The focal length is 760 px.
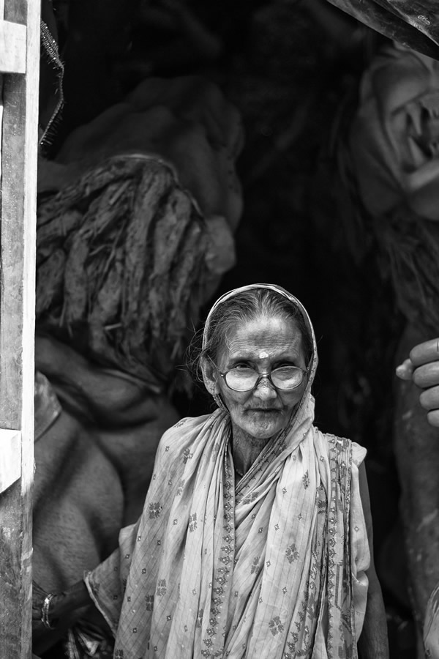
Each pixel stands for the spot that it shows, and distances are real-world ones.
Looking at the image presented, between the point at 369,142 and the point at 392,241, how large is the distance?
49cm

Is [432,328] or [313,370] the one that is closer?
[313,370]

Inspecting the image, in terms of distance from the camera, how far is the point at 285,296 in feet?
7.32

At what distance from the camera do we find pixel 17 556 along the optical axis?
2111 mm

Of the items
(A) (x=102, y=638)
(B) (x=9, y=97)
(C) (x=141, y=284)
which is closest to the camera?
(B) (x=9, y=97)

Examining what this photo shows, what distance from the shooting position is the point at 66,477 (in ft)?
11.8

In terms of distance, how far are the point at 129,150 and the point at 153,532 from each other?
2.07 m

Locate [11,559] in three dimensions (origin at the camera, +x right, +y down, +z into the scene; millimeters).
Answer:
(-583, 642, 2115)

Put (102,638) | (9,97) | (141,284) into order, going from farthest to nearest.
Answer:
(141,284)
(102,638)
(9,97)

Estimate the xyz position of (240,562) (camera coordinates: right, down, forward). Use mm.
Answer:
(60, 667, 2164)

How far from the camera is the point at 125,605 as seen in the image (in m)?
2.40

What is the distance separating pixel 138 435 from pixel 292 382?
1.80 m

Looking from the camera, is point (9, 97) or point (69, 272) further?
point (69, 272)

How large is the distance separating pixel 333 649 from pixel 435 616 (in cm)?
61

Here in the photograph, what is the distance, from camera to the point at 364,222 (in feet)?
12.4

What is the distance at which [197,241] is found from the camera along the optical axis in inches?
153

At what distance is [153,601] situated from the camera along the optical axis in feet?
7.80

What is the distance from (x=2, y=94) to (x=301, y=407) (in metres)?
1.22

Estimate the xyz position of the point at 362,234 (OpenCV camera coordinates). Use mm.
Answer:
(721, -478, 3809)

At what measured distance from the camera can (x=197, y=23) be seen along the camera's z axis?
373 centimetres

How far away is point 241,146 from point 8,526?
2.45m

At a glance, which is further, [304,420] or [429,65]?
[429,65]

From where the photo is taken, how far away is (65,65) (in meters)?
3.36
